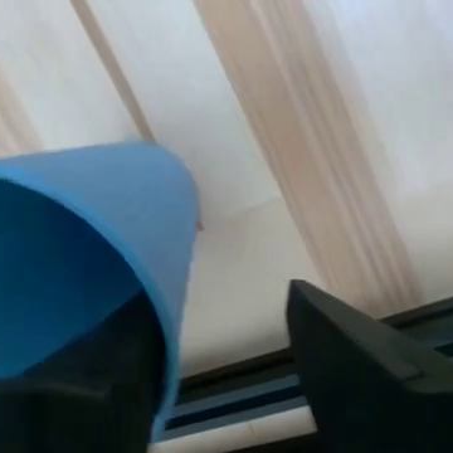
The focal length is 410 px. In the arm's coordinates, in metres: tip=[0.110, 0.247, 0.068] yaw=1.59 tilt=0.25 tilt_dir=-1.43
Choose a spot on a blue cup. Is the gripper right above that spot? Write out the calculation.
Blue cup: at (9, 263)
Going straight down, the gripper lands at: (255, 205)
Offset right in the image ≈ -0.073 m
Offset up in the image ≈ -0.005 m
Image right, in the arm's axes = (cos(yaw), sin(yaw)) = (cos(1.59), sin(1.59)) = (-0.019, 1.000)
Image up, in the arm's axes = (-sin(yaw), cos(yaw)) = (-1.000, -0.019)
Move = offset right * image right + offset up * image up = -0.073 * (-0.019, 1.000) + (-0.005) * (-1.000, -0.019) = (0.006, -0.073) m
New position = tip + move = (0.110, 0.247) + (0.006, -0.073) = (0.116, 0.174) m
Length of the move = sqrt(0.006^2 + (-0.073)^2) = 0.073 m
Lined up (within 0.02 m)? 0.073 >= 0.02, so no
